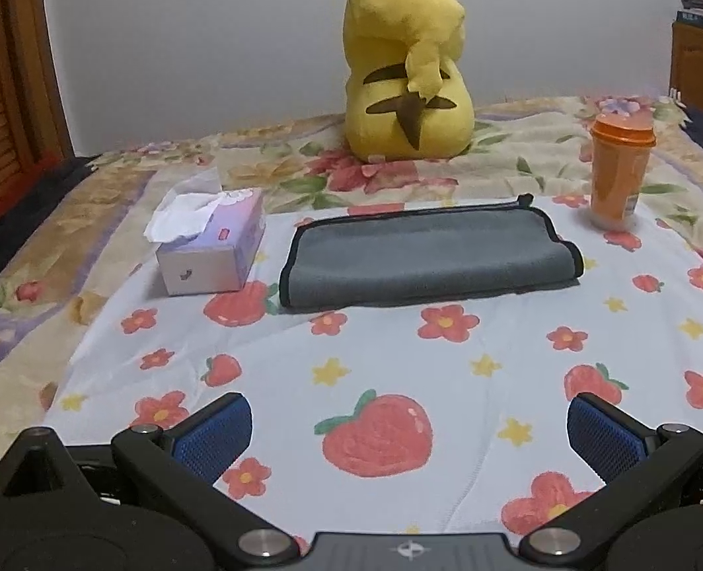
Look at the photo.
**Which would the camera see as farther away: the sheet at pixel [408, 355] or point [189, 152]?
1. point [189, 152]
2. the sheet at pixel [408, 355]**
1.

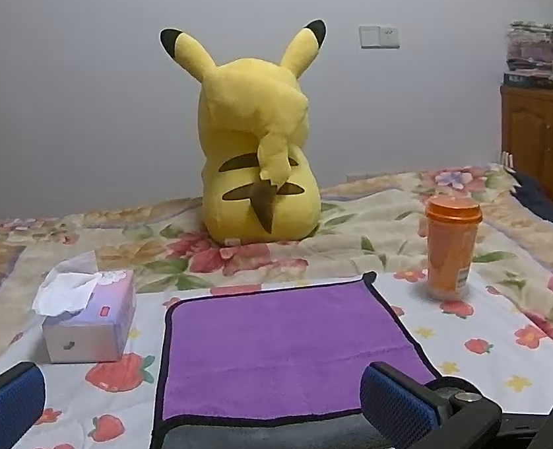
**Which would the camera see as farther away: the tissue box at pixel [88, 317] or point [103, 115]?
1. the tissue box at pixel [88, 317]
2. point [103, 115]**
2.

